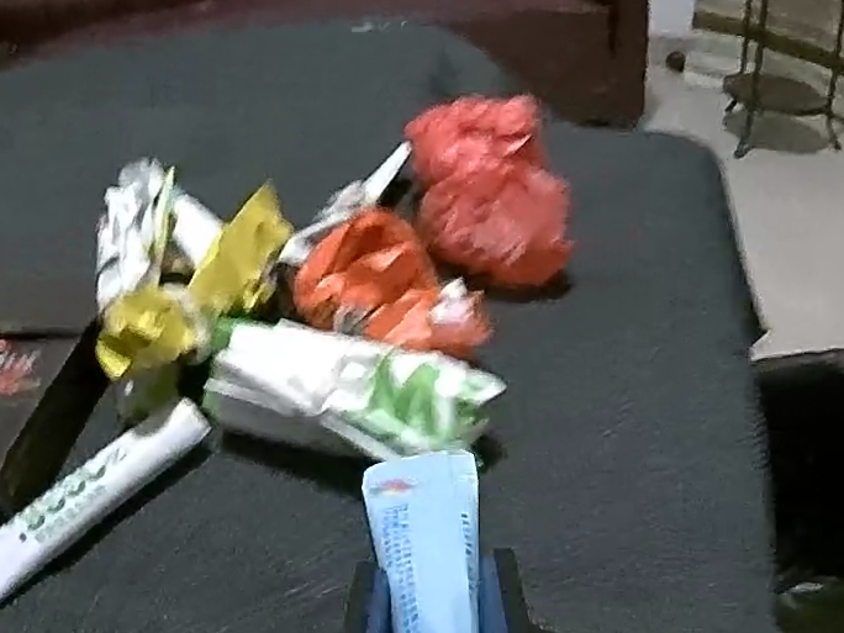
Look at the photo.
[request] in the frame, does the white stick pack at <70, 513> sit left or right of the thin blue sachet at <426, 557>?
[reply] Left
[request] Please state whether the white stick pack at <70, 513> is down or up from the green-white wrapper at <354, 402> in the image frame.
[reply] Down
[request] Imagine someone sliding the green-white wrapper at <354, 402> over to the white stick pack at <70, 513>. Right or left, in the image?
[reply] Left
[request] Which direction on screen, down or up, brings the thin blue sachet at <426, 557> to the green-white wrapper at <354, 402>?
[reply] Up
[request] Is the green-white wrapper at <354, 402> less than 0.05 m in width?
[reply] Yes
